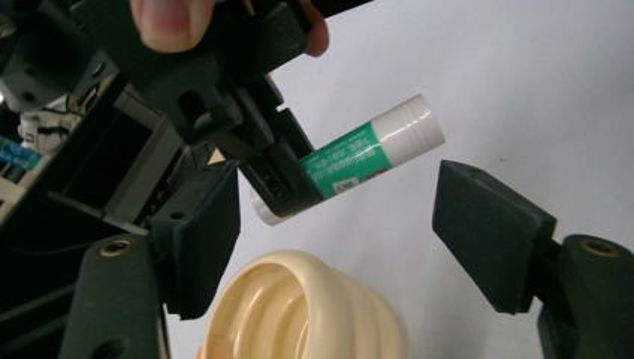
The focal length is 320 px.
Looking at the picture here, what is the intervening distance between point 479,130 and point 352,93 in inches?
6.68

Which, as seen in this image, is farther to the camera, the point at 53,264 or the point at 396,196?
the point at 53,264

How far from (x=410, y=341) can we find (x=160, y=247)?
206 millimetres

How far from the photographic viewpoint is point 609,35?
0.812ft

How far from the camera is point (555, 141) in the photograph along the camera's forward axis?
233 millimetres

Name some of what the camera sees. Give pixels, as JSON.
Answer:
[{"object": "cup", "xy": [307, 314]}]

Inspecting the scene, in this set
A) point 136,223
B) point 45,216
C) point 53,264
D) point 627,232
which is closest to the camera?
point 627,232

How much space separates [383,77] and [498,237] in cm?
32.9

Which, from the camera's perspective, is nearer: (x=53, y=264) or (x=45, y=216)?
(x=45, y=216)

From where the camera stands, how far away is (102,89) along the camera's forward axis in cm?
102.1

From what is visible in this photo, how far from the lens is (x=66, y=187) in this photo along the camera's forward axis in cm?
134.7

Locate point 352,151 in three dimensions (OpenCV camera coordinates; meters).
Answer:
(0.017, -0.012, 0.150)

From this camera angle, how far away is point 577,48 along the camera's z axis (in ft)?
0.843

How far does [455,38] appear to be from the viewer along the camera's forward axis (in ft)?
1.121

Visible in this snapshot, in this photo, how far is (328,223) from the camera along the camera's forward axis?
31.9cm

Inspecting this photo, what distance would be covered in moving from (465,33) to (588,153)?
18.3 centimetres

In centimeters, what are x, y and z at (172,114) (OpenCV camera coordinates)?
(-4.6, -2.1, 10.4)

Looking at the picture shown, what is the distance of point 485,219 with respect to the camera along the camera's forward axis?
8.5cm
